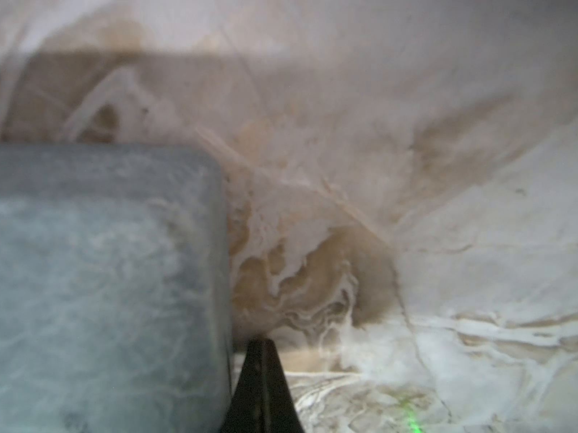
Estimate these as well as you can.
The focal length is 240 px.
<question>Pixel x=322, y=231: less than 0.1 metres from camera? Answer yes or no.</question>
<answer>yes</answer>
<question>Pixel x=367, y=312: less than 0.2 metres from camera? Answer yes or no.</question>
<answer>yes</answer>
<question>Pixel x=527, y=252: less than 0.2 metres from camera? Answer yes or no.</question>
<answer>yes</answer>
